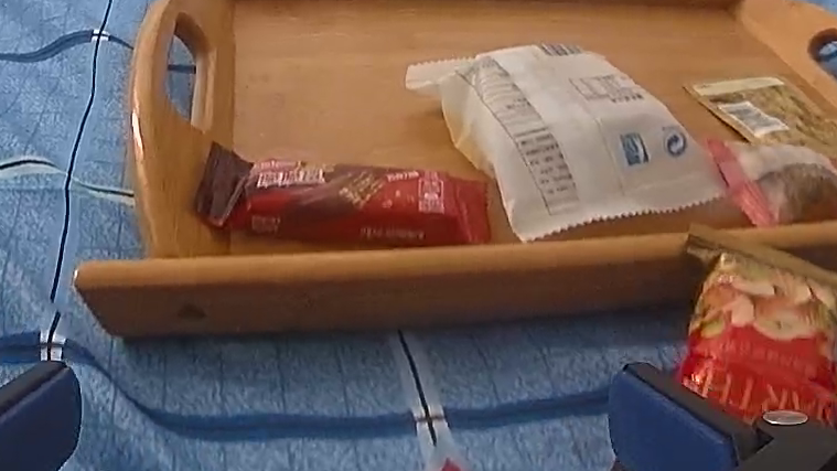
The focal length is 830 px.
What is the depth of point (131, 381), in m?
0.219
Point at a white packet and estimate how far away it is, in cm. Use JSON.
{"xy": [572, 143], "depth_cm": 27.3}
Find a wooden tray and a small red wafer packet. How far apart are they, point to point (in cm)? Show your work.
Wooden tray: at (302, 53), depth ≈ 37.9 cm
Small red wafer packet: at (266, 197), depth ≈ 25.8 cm
Gap across the image ≈ 6.3 cm
Depth gap = 37.9 - 25.8 = 12.1 cm
Straight-line distance = √(gap across the image² + depth gap²) = √(6.3² + 12.1²) = 13.6 cm
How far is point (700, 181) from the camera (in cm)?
27.5
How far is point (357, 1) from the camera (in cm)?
43.0
